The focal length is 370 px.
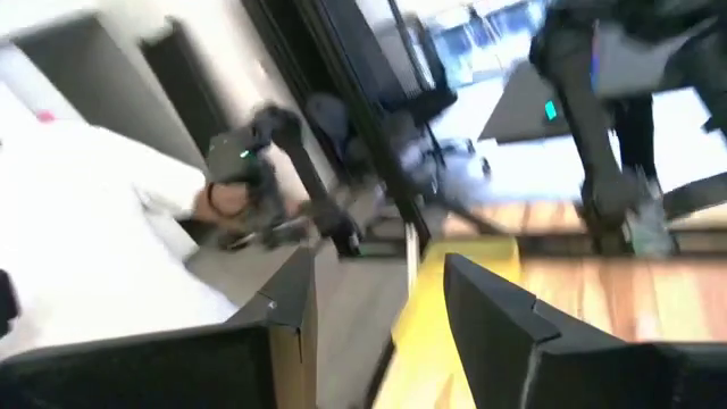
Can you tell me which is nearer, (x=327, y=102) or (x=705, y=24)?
(x=705, y=24)

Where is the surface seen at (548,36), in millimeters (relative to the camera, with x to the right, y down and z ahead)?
(254, -241, 525)

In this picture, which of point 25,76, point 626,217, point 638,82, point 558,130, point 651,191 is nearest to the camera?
point 626,217

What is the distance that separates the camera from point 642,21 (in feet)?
1.078

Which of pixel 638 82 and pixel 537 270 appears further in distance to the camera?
pixel 638 82

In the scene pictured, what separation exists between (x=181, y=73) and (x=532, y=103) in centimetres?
286.7

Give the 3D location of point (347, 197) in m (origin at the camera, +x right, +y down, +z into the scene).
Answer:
(-0.210, -0.070, 3.260)

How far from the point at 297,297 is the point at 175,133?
157.59 inches

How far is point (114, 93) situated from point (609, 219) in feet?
12.836

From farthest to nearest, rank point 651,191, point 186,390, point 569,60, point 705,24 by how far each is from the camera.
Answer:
point 651,191, point 569,60, point 705,24, point 186,390

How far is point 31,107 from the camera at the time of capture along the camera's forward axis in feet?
8.957

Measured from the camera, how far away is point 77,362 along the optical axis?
3.8 cm

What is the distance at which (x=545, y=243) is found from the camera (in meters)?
0.735

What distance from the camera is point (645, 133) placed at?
87.8 centimetres

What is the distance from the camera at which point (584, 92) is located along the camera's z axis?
0.563 m

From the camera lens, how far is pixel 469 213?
75.4cm

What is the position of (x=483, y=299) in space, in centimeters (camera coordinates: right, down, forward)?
(2.2, 1.8, 7.1)

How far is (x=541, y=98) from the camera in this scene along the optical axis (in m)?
1.112

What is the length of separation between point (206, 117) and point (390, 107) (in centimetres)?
161.7

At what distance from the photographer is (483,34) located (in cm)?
294.2

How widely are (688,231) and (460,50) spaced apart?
2.795m

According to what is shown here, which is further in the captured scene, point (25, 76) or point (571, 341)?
point (25, 76)

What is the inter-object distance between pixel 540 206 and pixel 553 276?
21.6 cm
